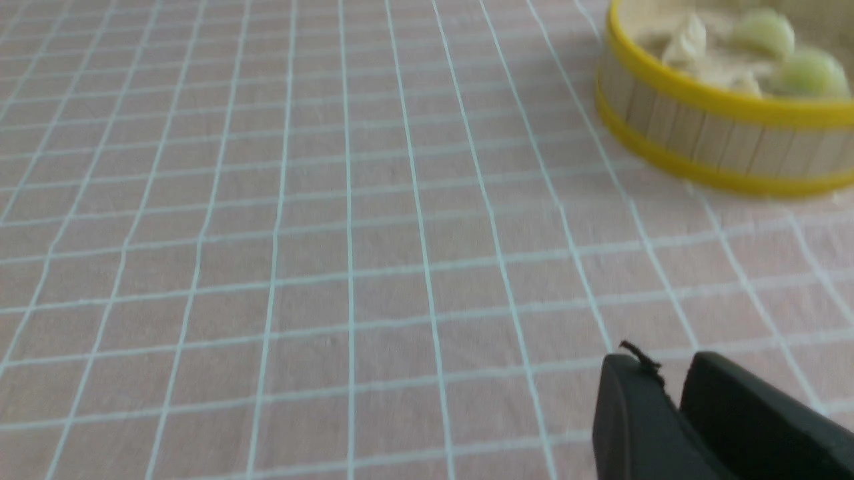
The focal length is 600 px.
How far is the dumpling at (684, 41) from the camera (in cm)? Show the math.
Real size: about 2.9 cm
Edges: (673, 35), (705, 52)
Apparent size = sqrt((705 - 673)^2 + (52 - 35)^2) = 36 px
Distance = focal length * real size / apparent size = 600 * 2.9 / 36 = 48.3 cm
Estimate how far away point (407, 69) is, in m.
0.549
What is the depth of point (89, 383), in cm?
33.4
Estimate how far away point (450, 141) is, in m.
0.476
